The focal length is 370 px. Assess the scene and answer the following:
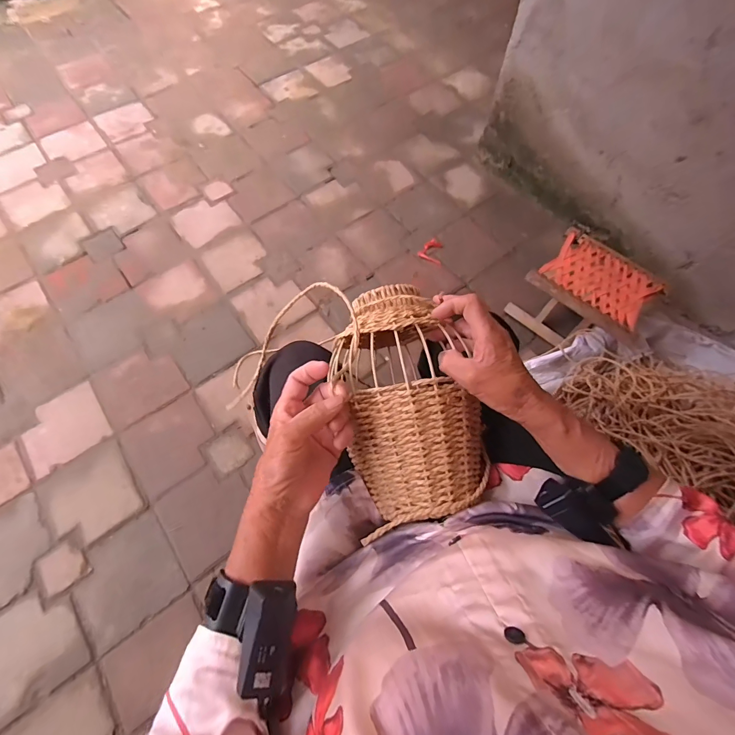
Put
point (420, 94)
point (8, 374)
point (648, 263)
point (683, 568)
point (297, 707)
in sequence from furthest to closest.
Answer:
point (420, 94) → point (648, 263) → point (8, 374) → point (297, 707) → point (683, 568)

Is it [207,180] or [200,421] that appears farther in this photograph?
[207,180]

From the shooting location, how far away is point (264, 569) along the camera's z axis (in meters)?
0.30

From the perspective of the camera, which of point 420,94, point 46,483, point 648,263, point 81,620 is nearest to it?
point 81,620

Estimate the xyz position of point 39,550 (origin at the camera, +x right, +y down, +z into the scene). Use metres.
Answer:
(-0.720, 0.403, 0.810)

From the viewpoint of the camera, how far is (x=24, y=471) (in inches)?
34.74

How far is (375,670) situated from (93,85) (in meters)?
2.17

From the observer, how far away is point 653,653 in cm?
19.8

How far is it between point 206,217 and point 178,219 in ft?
0.29

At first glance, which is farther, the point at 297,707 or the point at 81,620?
the point at 81,620

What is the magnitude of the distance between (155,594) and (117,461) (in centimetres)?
32.0

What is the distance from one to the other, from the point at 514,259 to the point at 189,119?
52.21 inches

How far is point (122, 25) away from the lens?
1.71 m

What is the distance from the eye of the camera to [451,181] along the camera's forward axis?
1328mm

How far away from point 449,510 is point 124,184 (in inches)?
59.16

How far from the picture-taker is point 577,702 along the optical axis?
0.18 metres

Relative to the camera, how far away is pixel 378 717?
196 millimetres

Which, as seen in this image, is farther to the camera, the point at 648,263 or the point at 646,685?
the point at 648,263

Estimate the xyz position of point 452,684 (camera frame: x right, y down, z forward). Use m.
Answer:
(0.044, 0.166, 0.193)

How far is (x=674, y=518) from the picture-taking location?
317 mm

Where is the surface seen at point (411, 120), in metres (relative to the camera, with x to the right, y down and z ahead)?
(0.175, -0.975, 1.455)

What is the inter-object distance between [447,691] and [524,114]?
1415 mm

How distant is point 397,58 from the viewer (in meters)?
1.65
